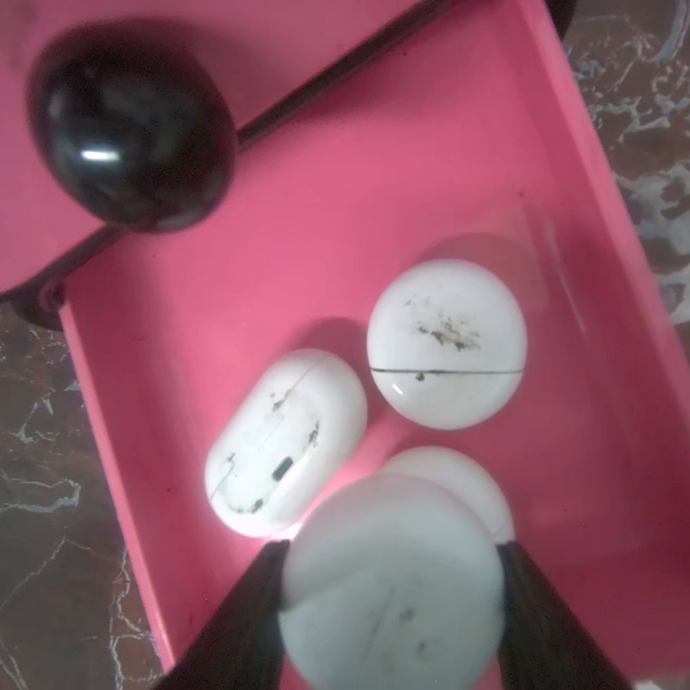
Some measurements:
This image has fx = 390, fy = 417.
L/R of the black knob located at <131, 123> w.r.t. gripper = left
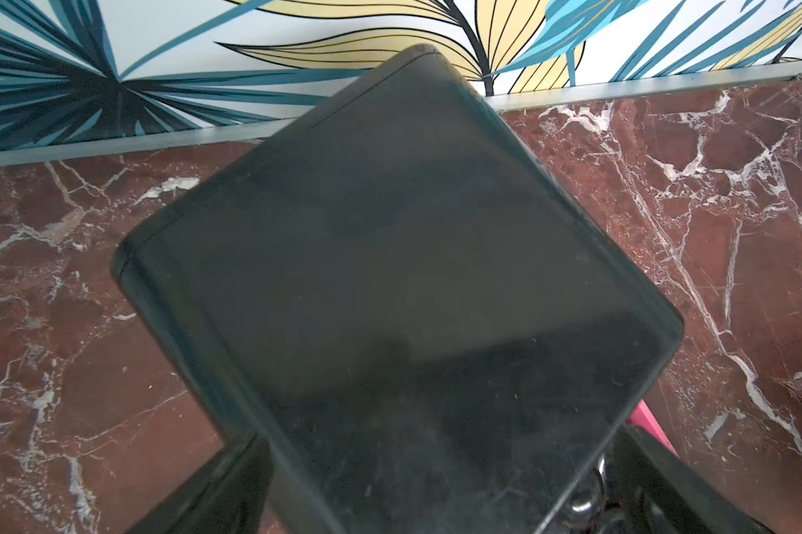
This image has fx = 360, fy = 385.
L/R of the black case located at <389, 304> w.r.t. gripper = left
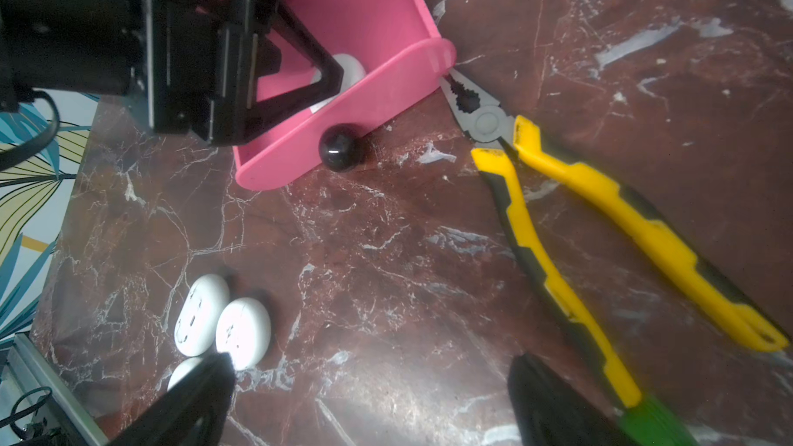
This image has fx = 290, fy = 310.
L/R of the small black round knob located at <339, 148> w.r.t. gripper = left
